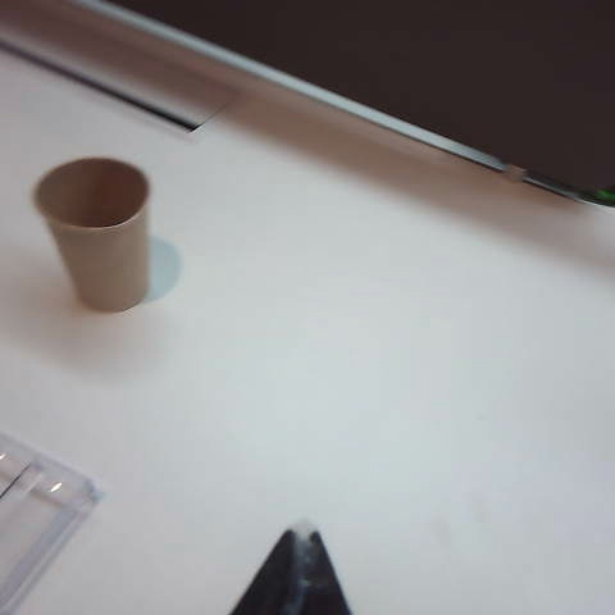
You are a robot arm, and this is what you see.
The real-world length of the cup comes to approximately 107 mm.
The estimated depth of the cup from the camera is 365 mm.
